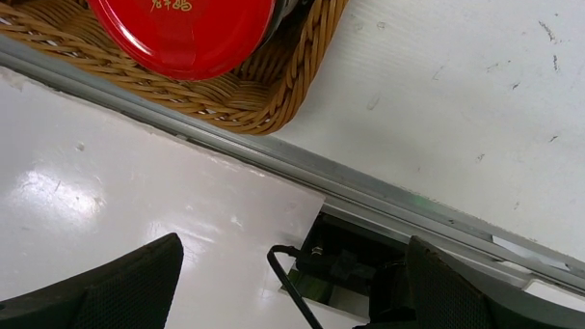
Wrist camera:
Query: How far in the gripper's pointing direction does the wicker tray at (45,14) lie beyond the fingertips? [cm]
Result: 15.4
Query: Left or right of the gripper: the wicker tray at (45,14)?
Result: left
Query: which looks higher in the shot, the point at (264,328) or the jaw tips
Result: the jaw tips
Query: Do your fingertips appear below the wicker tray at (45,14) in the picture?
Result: yes
